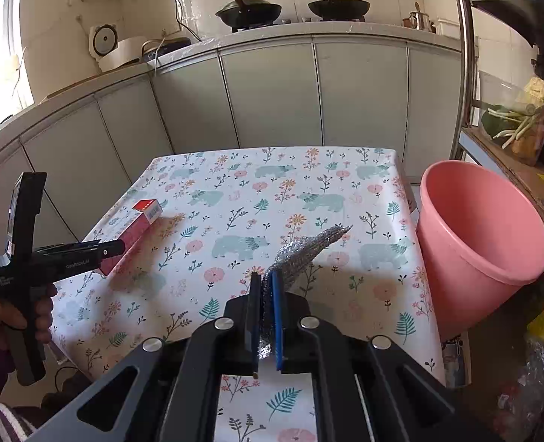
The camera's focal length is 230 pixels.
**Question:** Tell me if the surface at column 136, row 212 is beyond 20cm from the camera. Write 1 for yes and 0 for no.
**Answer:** 1

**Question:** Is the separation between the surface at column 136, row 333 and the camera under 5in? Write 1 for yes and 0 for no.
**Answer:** 0

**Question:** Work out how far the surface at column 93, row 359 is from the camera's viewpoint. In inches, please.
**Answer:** 6.3in

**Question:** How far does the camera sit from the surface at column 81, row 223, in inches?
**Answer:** 23.9in

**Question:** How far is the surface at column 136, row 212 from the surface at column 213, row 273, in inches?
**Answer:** 6.1in

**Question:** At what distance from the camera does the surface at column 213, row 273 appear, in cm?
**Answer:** 24.4cm

